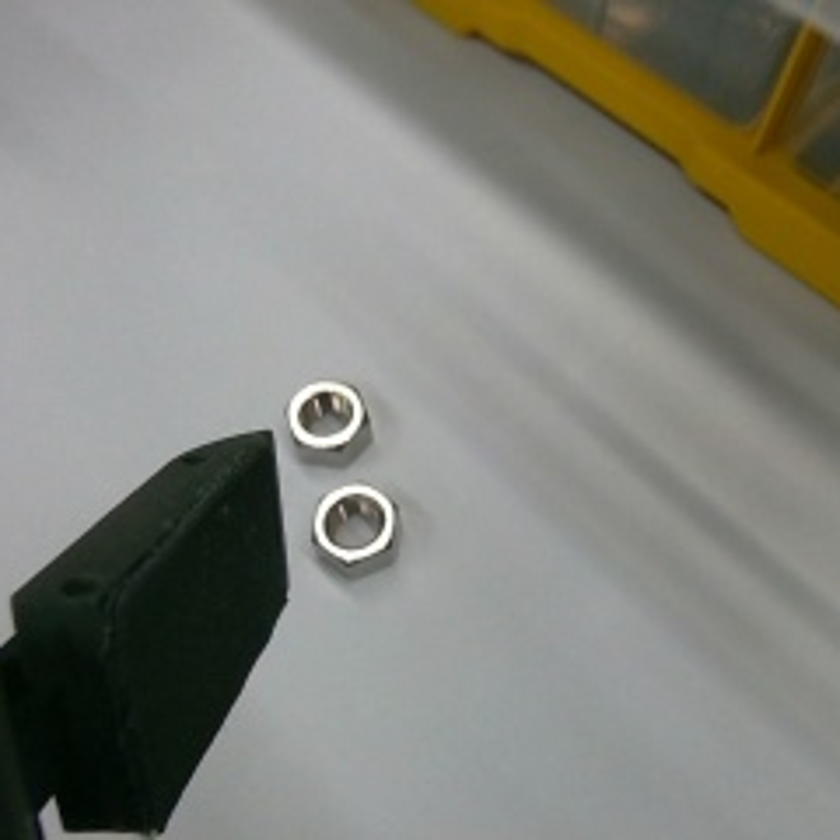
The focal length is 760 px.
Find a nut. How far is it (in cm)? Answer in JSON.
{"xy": [330, 425], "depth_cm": 21.7}
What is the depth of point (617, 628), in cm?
19.6
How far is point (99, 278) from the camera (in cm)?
23.5
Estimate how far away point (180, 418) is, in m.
0.214
